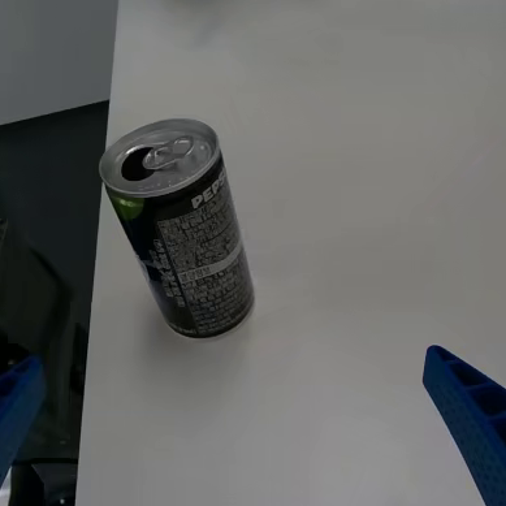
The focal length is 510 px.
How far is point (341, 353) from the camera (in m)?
0.246
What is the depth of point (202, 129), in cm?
22.0
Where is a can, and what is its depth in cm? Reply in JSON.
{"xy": [174, 197], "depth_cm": 20.0}
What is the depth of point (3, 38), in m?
1.771
